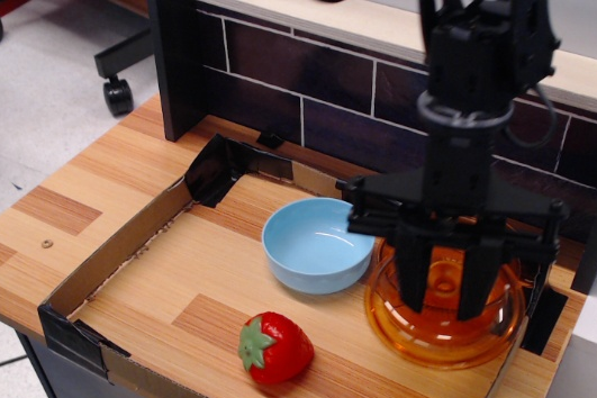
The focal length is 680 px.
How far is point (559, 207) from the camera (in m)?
0.312
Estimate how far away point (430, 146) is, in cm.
30.0
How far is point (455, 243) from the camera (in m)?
0.332
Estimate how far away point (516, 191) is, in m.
0.323
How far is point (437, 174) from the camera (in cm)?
30.7
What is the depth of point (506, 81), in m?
0.279
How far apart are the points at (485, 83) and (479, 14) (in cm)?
3.4
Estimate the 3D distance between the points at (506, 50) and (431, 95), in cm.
3.6
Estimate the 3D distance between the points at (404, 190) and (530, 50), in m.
0.084
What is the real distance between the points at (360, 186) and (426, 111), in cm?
5.3
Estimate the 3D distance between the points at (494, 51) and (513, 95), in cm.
3.5
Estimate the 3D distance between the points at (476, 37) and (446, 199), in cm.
7.4
